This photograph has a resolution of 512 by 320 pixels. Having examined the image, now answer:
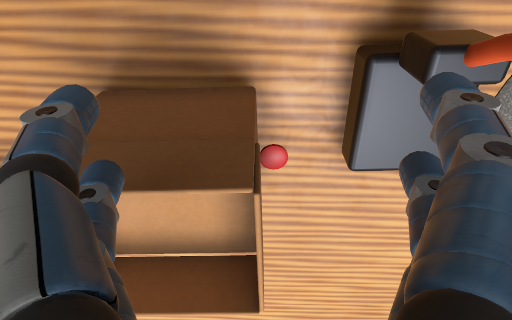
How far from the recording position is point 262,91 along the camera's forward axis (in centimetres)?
33.1

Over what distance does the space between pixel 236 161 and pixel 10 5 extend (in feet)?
0.91

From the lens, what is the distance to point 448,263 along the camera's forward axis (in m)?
0.05

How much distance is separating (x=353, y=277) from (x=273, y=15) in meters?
0.43

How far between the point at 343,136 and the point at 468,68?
0.16 meters

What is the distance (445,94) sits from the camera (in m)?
0.10

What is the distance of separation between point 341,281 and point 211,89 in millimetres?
401

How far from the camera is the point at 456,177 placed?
0.07 meters

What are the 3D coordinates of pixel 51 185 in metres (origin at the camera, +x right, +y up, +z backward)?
(-0.046, -0.006, -0.068)

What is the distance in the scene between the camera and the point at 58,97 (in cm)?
11.0

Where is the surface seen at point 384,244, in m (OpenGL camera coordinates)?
(0.199, -0.131, -0.469)

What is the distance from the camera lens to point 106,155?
21.2 centimetres

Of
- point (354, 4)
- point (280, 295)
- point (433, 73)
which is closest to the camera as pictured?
point (433, 73)

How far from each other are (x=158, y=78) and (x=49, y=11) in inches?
4.43

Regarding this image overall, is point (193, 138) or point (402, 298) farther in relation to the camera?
point (193, 138)

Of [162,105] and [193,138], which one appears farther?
[162,105]

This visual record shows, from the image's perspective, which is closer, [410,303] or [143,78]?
[410,303]

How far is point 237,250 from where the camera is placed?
0.977 ft

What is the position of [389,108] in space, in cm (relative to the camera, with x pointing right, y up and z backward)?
(12.9, 5.0, -29.2)

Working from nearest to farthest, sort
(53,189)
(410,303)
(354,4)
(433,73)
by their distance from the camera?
(410,303), (53,189), (433,73), (354,4)

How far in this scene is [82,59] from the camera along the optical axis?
313mm

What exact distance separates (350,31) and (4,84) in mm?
369

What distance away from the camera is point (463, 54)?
210 millimetres
